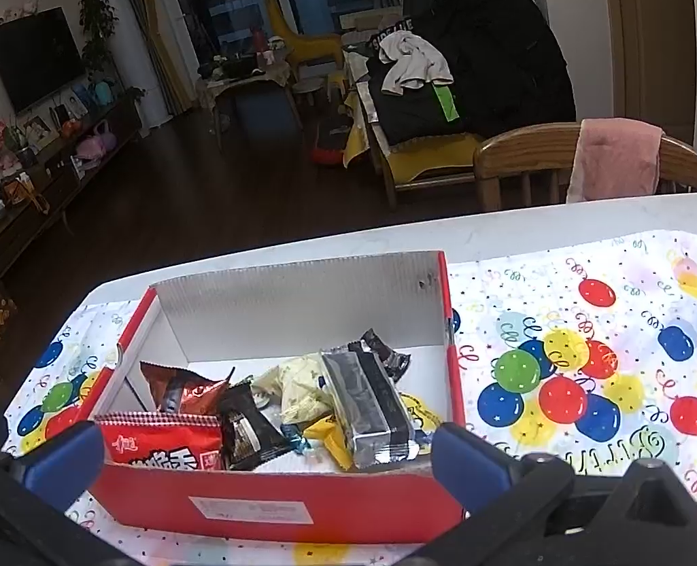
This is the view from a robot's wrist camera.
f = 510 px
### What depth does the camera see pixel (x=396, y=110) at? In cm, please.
About 187.2 cm.

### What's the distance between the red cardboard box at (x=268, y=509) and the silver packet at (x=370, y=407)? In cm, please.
About 10.4 cm.

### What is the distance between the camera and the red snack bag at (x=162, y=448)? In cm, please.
About 33.3 cm.

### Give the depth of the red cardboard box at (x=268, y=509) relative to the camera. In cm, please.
About 30.4 cm.

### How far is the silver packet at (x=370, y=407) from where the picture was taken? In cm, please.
About 36.0 cm.

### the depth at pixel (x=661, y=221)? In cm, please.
About 58.0 cm.

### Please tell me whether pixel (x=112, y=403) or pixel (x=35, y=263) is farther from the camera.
Pixel (x=35, y=263).

